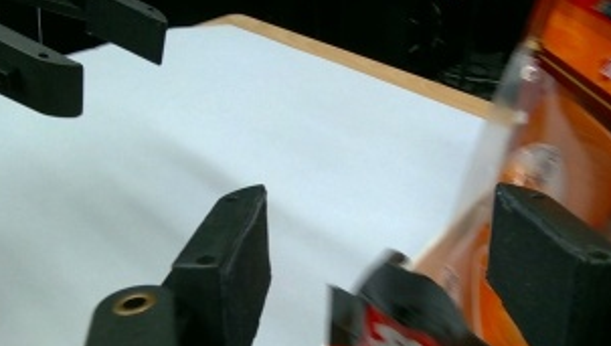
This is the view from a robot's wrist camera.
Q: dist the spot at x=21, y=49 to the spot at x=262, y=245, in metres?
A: 0.129
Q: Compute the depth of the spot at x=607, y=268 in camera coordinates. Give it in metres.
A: 0.064
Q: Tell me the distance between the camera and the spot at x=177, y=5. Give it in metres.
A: 1.451
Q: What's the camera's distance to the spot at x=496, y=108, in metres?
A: 0.211
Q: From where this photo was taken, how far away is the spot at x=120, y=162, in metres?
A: 0.422
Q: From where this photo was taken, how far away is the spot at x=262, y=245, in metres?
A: 0.089
